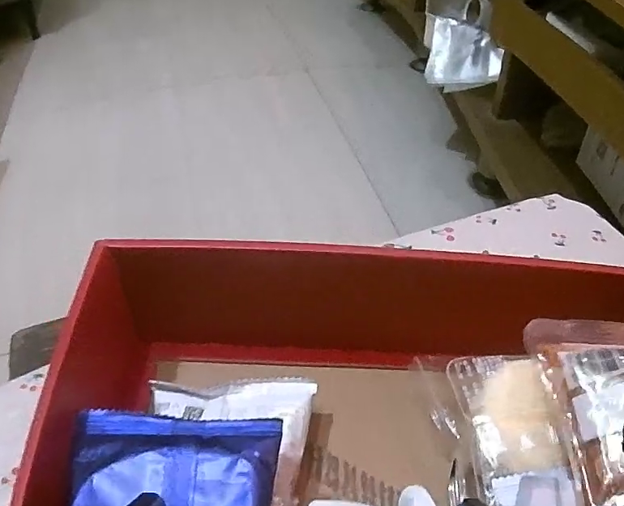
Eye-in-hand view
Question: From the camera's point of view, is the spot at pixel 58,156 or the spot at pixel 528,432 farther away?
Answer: The spot at pixel 58,156

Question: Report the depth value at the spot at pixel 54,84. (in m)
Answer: Around 1.172 m

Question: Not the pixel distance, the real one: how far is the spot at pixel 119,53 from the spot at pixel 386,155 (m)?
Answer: Around 0.703 m

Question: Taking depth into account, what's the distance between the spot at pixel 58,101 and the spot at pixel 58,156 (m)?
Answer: Around 0.216 m

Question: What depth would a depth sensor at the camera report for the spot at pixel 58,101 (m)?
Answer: Around 1.108 m

